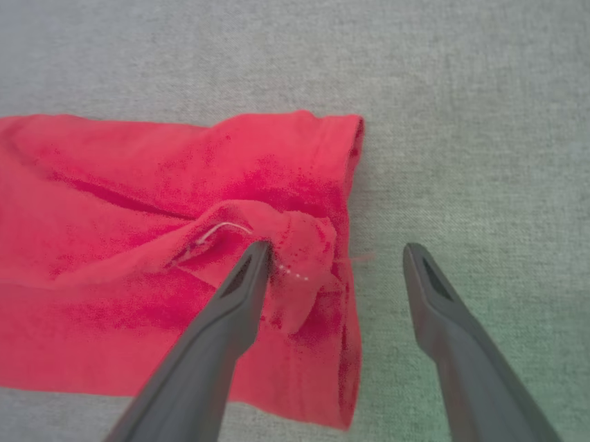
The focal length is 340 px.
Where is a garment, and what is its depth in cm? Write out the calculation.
Position in the image: (61, 185)
Opposite edges: (123, 395), (126, 122)
Apparent span = sqrt((126 - 123)^2 + (395 - 122)^2) = 273 px
Physical span: about 12.5 cm
Distance from the camera = focal length * physical span / apparent span = 340 * 12.5 / 273 = 15.6 cm
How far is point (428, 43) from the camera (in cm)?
15.3
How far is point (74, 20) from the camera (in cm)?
20.6
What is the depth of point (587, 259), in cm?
12.1
